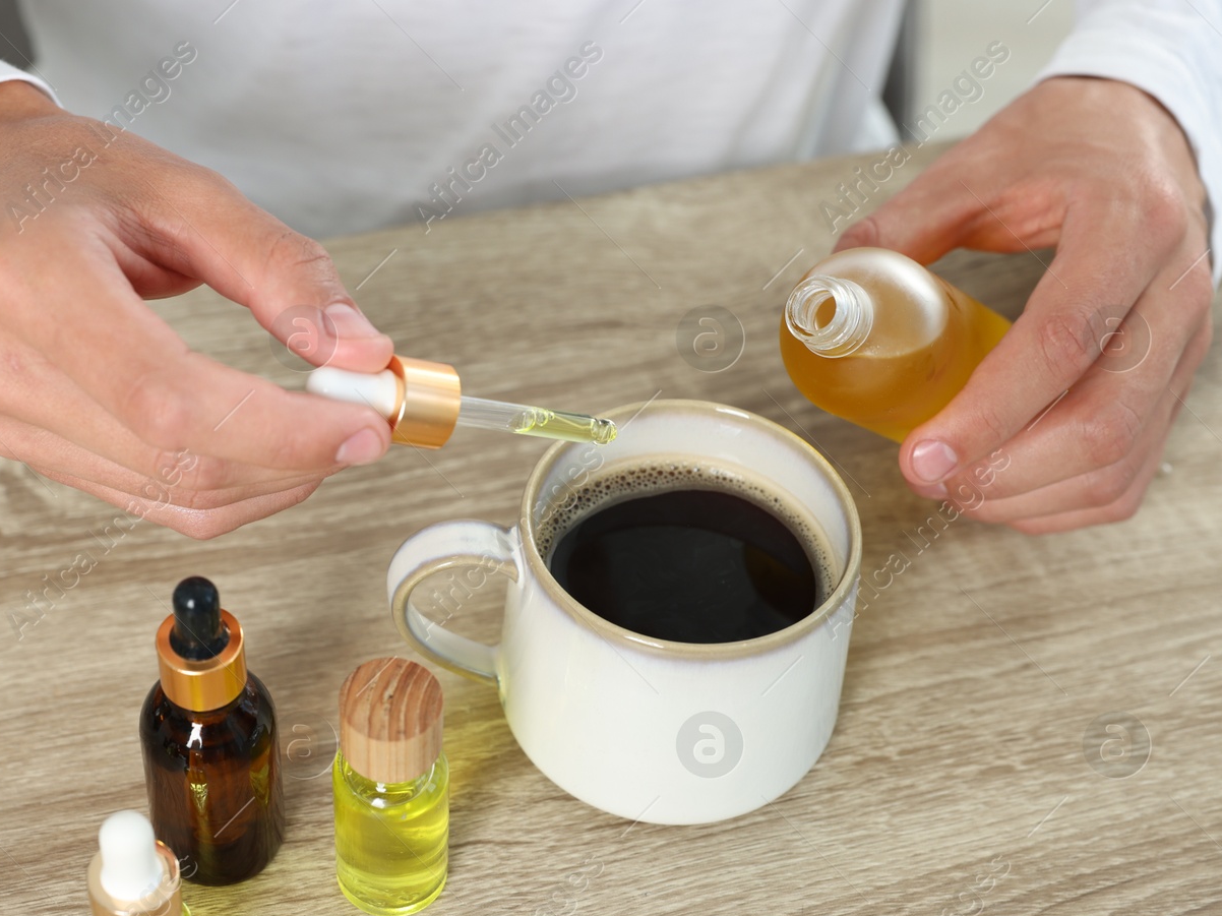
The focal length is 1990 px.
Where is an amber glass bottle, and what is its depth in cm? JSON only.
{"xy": [211, 745], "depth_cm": 49.1}
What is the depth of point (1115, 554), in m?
0.611
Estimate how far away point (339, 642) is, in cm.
58.0
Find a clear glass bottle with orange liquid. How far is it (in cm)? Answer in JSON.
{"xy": [883, 339], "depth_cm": 55.8}
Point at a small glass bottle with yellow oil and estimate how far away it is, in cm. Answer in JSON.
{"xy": [390, 789], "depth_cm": 49.9}
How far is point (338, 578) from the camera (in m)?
0.595
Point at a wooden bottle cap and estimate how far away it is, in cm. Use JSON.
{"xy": [390, 719], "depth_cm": 47.9}
